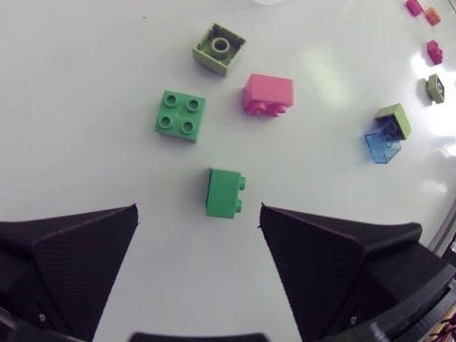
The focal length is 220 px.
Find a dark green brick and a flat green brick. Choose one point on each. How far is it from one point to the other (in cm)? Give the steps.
Dark green brick: at (226, 193), depth ≈ 13.8 cm
Flat green brick: at (180, 114), depth ≈ 14.9 cm
Gap across the image ≈ 6.1 cm
Depth gap = 14.9 - 13.8 = 1.1 cm
Total distance = √(gap across the image² + depth gap²) = √(6.1² + 1.1²) = 6.2 cm
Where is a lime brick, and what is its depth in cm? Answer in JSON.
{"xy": [218, 47], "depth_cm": 15.6}
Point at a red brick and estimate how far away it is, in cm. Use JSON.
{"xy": [269, 94], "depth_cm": 13.7}
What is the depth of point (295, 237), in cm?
7.3
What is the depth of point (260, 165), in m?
0.17
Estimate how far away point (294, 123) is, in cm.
16.7
